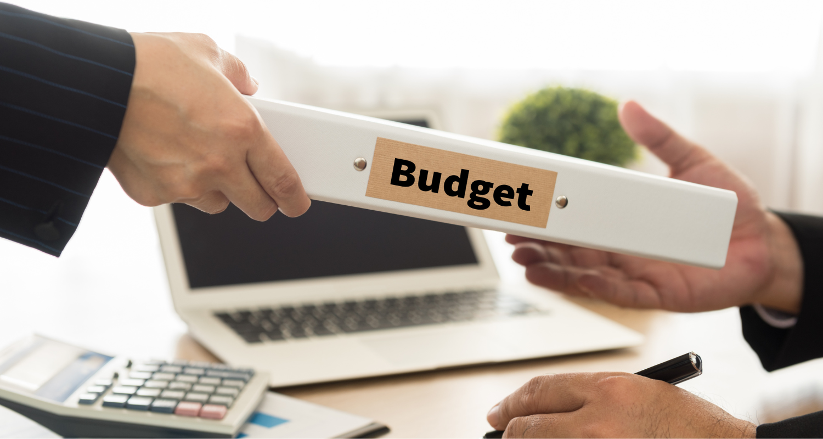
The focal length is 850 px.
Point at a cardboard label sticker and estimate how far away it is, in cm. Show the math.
Location: (461, 184)
Edges: (372, 165), (551, 200)
Apparent size = sqrt((551 - 372)^2 + (200 - 165)^2) = 182 px
True size: about 10.3 cm
Distance from the camera = focal length * true size / apparent size = 850 * 10.3 / 182 = 48.1 cm
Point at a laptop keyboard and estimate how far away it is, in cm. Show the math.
Location: (370, 315)
Edges: (217, 317), (538, 310)
Apparent size = sqrt((538 - 217)^2 + (317 - 310)^2) = 321 px
True size: about 26.6 cm
Distance from the camera = focal length * true size / apparent size = 850 * 26.6 / 321 = 70.4 cm
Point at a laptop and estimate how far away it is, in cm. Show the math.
Location: (359, 295)
Edges: (168, 269), (642, 338)
Apparent size = sqrt((642 - 168)^2 + (338 - 269)^2) = 479 px
True size: about 41.2 cm
Distance from the camera = focal length * true size / apparent size = 850 * 41.2 / 479 = 73.1 cm
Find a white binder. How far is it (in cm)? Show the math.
Location: (505, 186)
Edges: (274, 136), (728, 232)
Apparent size = sqrt((728 - 274)^2 + (232 - 136)^2) = 464 px
True size: about 26.5 cm
Distance from the camera = focal length * true size / apparent size = 850 * 26.5 / 464 = 48.5 cm
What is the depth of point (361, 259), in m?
0.78
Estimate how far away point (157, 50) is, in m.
0.45
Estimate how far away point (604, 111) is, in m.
1.02
